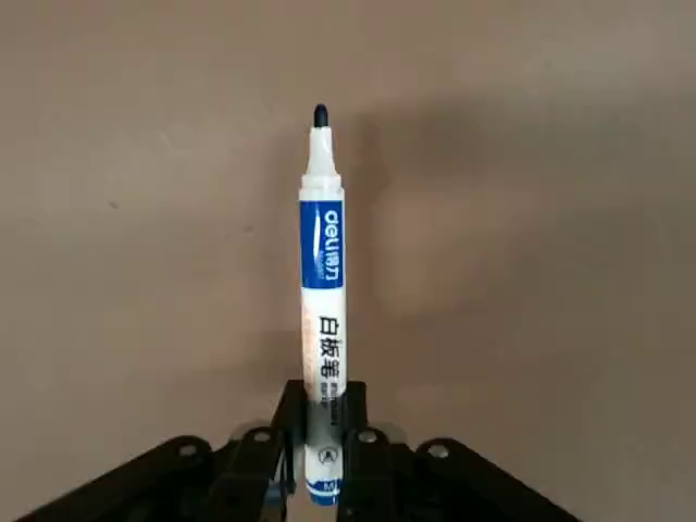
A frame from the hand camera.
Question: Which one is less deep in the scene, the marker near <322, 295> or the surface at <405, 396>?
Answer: The marker near <322, 295>.

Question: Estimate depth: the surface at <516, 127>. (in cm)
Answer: 16.2 centimeters.

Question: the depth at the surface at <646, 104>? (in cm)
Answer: 16.0 centimeters.

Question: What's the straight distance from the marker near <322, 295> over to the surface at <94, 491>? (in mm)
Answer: 73 millimeters.

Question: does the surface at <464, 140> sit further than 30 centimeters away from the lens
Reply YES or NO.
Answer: NO.

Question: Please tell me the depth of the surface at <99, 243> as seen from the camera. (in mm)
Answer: 172 millimeters.

